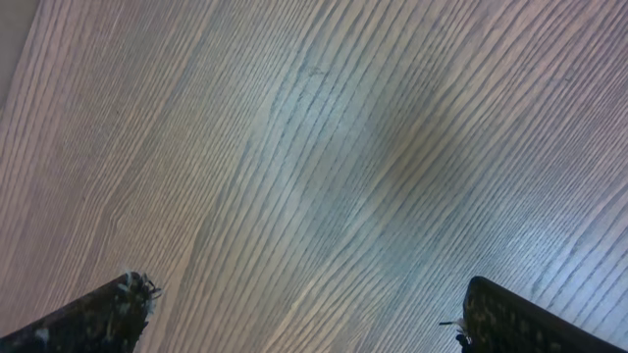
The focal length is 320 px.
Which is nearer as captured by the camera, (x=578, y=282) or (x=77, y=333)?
(x=77, y=333)

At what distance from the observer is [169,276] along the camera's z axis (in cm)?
33.6

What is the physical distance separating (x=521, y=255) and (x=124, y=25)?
427 mm

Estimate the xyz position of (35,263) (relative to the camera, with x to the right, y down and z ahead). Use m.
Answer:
(-0.317, 0.101, 0.363)

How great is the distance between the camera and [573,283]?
0.900 feet

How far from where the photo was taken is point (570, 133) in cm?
25.9

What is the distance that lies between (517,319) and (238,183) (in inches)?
10.50

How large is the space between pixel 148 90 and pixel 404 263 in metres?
0.30

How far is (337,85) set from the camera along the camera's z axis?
0.28 m

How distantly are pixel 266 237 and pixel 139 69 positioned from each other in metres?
0.21

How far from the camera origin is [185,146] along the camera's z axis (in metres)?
0.31

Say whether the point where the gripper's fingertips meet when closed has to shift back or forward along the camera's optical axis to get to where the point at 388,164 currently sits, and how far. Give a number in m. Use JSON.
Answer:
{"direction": "forward", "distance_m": 0.190}

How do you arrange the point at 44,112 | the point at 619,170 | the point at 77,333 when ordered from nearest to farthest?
the point at 77,333 → the point at 619,170 → the point at 44,112

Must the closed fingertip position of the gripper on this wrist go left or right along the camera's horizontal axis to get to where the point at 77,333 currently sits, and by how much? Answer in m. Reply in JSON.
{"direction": "left", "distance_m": 0.048}

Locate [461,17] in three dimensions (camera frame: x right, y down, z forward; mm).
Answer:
(124, -130, 259)

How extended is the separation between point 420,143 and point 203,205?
21.5 centimetres

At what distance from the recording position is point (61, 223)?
34.9cm

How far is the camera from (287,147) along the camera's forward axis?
0.30 m

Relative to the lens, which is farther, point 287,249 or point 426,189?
point 287,249

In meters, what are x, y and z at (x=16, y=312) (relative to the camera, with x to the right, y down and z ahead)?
(-0.351, 0.163, 0.377)

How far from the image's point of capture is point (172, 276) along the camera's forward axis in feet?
1.10

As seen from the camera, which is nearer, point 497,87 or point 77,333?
point 77,333

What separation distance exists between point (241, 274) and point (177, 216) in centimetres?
8.9

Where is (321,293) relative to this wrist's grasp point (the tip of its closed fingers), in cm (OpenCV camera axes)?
(1.0, 8.1, 21.7)

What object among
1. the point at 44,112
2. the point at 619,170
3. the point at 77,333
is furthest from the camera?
the point at 44,112

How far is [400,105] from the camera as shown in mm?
276

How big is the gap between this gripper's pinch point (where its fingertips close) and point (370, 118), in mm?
212
